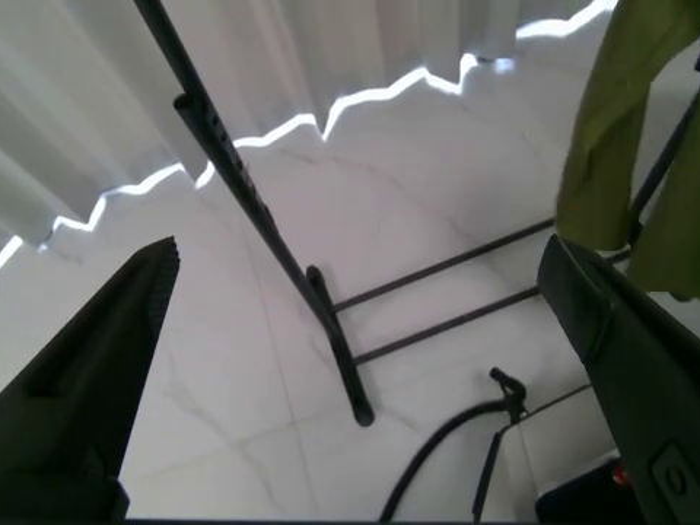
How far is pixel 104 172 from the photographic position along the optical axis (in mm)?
1375

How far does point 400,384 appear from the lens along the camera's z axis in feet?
3.386

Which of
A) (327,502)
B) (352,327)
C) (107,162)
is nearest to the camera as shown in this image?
(327,502)

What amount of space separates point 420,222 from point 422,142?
269mm

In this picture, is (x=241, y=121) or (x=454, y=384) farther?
(x=241, y=121)

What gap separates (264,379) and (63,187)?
821mm

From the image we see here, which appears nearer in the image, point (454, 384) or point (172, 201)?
point (454, 384)

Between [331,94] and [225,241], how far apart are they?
53.9 cm

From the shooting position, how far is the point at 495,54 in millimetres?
1421

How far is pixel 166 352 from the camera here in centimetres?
116.2

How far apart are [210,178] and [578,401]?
1.121 m

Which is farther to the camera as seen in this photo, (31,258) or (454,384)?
(31,258)

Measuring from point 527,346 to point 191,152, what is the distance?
1.021 metres

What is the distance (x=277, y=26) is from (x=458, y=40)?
0.494 metres

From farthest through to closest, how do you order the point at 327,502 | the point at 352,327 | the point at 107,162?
1. the point at 107,162
2. the point at 352,327
3. the point at 327,502

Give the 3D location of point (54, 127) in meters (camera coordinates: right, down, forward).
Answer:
(-0.771, -0.353, 1.193)

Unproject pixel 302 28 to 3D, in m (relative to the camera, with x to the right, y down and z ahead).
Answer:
(-0.121, -0.595, 1.202)

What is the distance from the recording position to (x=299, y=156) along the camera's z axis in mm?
1401

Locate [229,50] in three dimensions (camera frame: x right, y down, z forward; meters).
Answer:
(-0.304, -0.536, 1.185)

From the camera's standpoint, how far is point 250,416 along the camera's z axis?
105.2 centimetres

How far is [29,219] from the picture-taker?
1339 millimetres

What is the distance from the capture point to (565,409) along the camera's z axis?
0.721 meters

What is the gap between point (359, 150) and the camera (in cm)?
137.5
